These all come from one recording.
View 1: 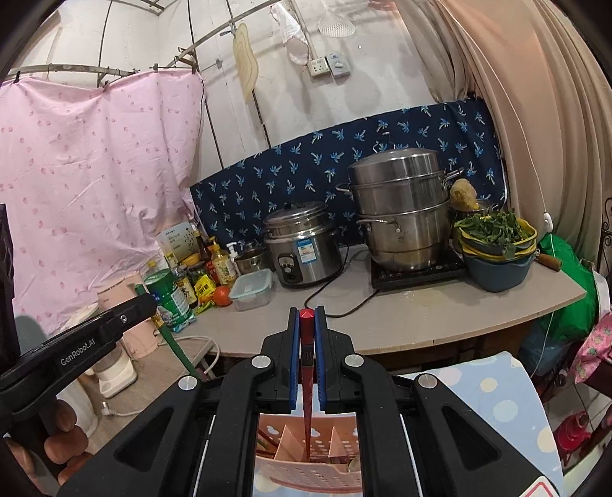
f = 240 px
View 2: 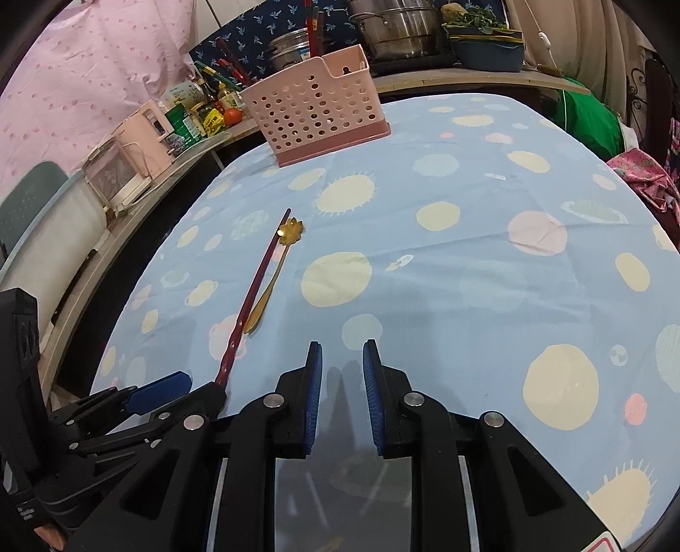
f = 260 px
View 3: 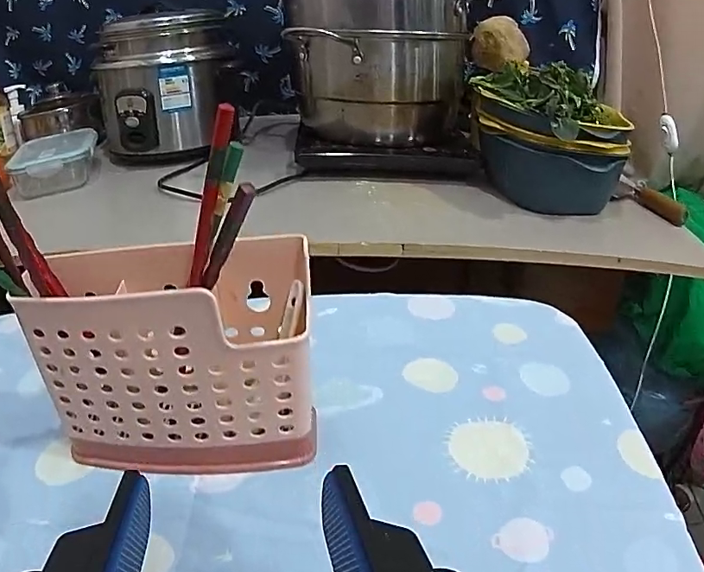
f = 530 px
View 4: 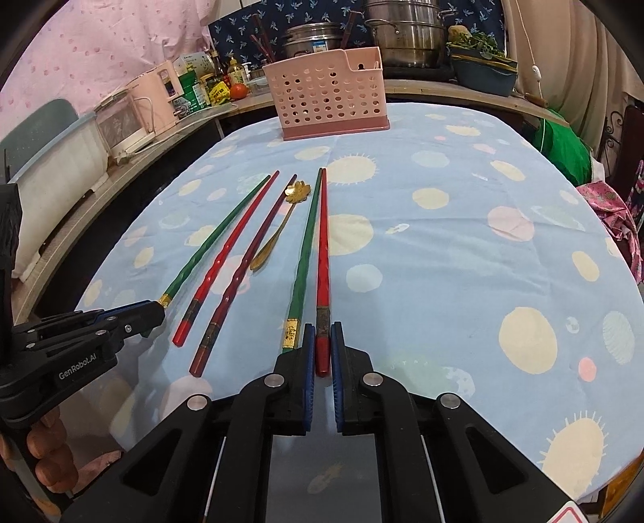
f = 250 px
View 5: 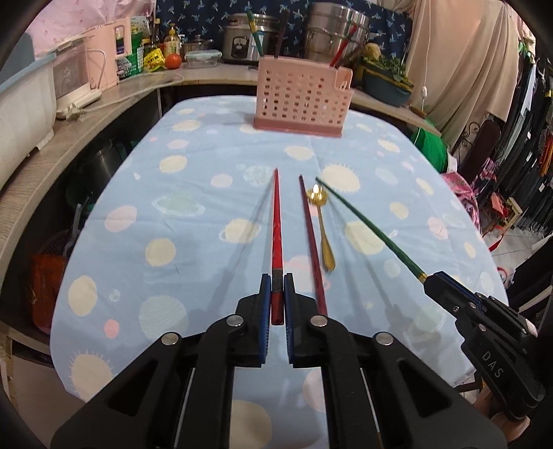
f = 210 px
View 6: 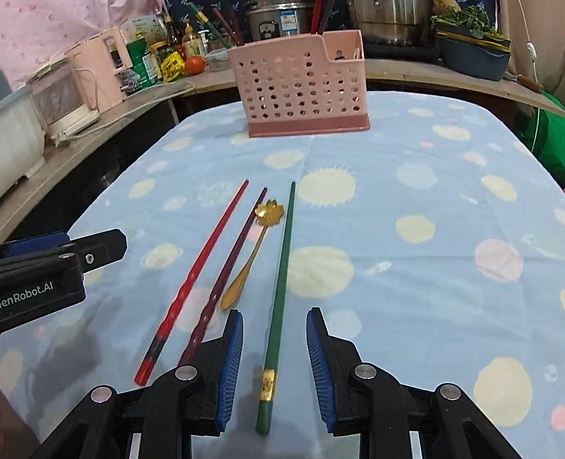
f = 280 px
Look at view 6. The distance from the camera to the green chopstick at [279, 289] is 20.3 cm.
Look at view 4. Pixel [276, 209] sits 24.3 cm from the camera.
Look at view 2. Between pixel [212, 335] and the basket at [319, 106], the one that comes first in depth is pixel [212, 335].
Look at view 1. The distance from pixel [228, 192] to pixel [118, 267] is 61.6 cm.
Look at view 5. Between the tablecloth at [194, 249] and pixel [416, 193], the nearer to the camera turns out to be the tablecloth at [194, 249].
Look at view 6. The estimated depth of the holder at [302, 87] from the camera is 35.7 cm.
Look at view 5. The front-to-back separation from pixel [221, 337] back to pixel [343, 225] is 18.9 cm.
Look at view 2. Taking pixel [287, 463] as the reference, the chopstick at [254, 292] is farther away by 9.5 cm.
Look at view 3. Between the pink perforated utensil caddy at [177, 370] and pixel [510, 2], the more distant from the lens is pixel [510, 2].
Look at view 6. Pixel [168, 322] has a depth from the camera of 19.5 cm.
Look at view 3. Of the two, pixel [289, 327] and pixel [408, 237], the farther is pixel [408, 237].
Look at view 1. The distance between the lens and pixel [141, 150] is 77.6 cm.
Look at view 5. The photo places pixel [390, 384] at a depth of 4.0 cm.
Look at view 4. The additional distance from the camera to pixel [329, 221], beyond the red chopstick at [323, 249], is 2.8 cm.
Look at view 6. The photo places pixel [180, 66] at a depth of 92.4 cm.
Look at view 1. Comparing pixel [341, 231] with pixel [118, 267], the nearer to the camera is pixel [118, 267].
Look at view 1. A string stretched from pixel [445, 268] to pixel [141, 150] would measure 123.6 cm.
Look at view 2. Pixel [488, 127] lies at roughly 26.6 cm from the camera.
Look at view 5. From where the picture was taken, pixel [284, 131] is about 39.1 cm away.
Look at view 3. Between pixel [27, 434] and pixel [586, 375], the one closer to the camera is pixel [27, 434].
